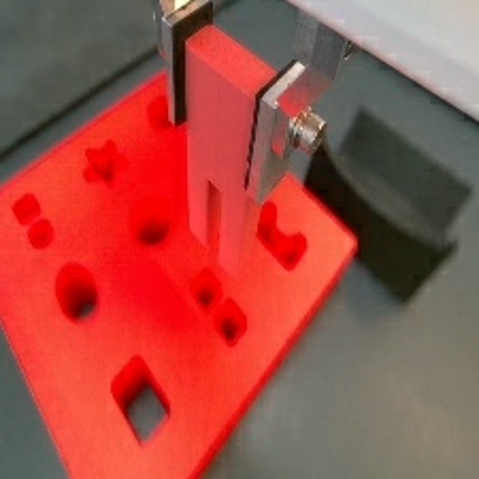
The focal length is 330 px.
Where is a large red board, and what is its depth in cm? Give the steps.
Location: (90, 267)
Endpoints: (2, 186), (258, 387)
Size in pixels = sqrt((258 - 2)**2 + (387 - 186)**2) = 325 px
True size ~ 23.8 cm
Depth = focal length * true size / size in pixels = 330 * 23.8 / 325 = 24.2 cm
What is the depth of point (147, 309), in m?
0.23
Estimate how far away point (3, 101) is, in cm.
35.7
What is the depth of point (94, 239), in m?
0.26
